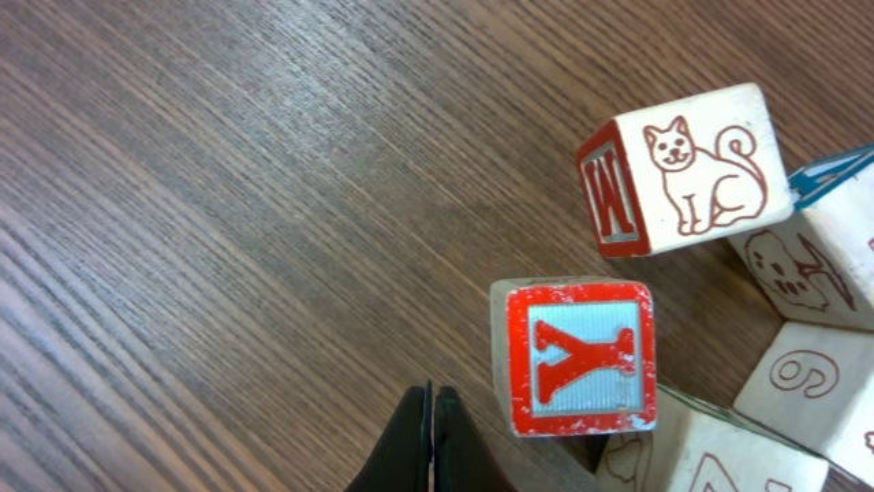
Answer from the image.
Along whichever side is longest, how long is the red line drawing located at (806,369)?
I'd guess 1.5 centimetres.
Kindly provide the distance between the red line drawing located at (806,369) and the cat-faced cube located at (809,254).
I get 2.9 centimetres.
camera to the red line drawing located at (806,369) distance pls
10.3 centimetres from the camera.
